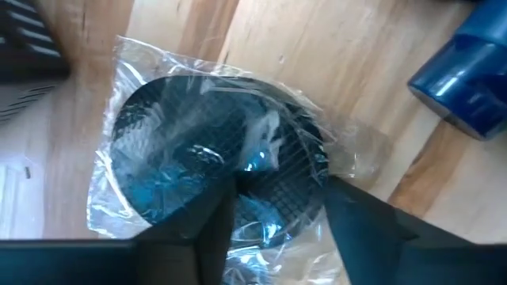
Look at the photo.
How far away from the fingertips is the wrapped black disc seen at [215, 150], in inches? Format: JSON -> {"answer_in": 1.3}
